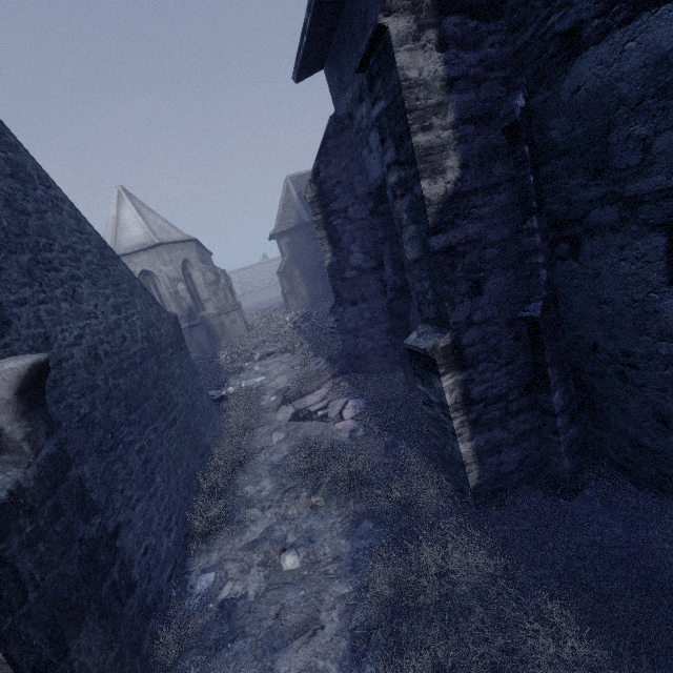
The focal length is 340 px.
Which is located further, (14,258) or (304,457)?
(304,457)

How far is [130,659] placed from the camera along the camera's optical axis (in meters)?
2.82

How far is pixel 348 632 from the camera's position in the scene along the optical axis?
10.2 ft

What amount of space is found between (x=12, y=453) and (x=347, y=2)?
739cm

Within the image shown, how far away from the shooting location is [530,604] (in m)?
2.51

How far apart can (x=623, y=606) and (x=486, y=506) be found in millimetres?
1298

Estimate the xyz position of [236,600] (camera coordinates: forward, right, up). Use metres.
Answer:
(3.81, -1.14, -2.99)

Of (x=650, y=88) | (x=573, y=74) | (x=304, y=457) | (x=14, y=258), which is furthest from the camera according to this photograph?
(x=304, y=457)

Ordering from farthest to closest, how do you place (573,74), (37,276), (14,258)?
(37,276) > (14,258) > (573,74)

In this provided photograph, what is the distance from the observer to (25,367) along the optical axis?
8.30 ft

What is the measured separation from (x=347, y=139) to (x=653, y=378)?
21.7 ft

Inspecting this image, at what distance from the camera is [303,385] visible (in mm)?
9734

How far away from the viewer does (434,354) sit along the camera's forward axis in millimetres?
3299

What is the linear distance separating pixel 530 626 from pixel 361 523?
2274 mm

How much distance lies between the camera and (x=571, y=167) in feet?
9.66

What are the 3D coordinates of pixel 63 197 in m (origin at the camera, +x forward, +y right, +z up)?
(4.82, -3.91, 2.00)

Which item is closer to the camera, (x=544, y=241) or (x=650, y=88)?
(x=650, y=88)

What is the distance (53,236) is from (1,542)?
365cm

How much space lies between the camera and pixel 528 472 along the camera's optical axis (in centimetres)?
378

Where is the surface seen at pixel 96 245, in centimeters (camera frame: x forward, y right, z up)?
(528, -377, 143)

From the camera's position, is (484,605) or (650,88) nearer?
(650,88)

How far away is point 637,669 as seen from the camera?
2113 mm

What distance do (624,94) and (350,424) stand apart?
19.8ft
